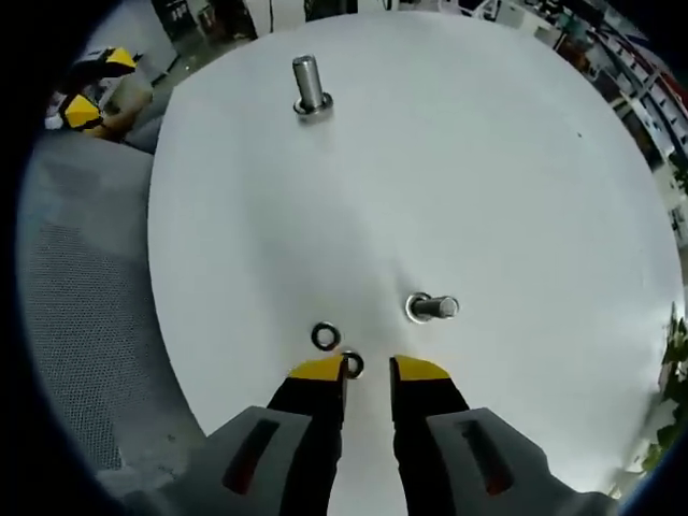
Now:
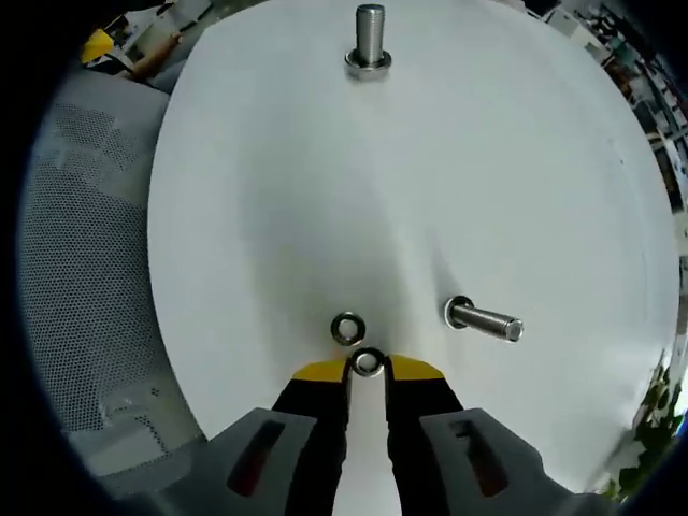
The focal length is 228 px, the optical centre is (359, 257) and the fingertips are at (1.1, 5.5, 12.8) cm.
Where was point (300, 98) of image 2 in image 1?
[261, 148]
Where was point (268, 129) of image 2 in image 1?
[239, 177]
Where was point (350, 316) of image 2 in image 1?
[326, 325]
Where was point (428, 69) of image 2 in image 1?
[369, 99]
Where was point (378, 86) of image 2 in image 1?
[327, 125]
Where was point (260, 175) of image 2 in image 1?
[238, 216]
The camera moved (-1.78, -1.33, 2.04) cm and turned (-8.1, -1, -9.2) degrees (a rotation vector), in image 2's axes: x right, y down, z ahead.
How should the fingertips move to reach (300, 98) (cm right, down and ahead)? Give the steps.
Match in image 1: (261, 148)
Lens distortion: too large to triangulate
Estimated depth ≈ 14.0 cm
Right of the camera ≈ -4.5 cm
Down from the camera ≈ -12.3 cm
From the fingertips = (right, down, depth) - fingertips = (-4.5, -12.3, 14.0) - (1.1, 5.5, 12.8) = (-5.6, -17.8, 1.2) cm
Would closing now pinch that exact spot? no
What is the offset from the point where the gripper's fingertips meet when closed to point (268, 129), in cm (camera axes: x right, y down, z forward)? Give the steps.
Match in image 1: (239, 177)
Lens distortion: too large to triangulate
Estimated depth ≈ 13.8 cm
Right of the camera ≈ -6.7 cm
Down from the camera ≈ -9.4 cm
From the fingertips = (right, down, depth) - fingertips = (-6.7, -9.4, 13.8) - (1.1, 5.5, 12.8) = (-7.8, -14.9, 1.0) cm
Would closing now pinch that exact spot? no
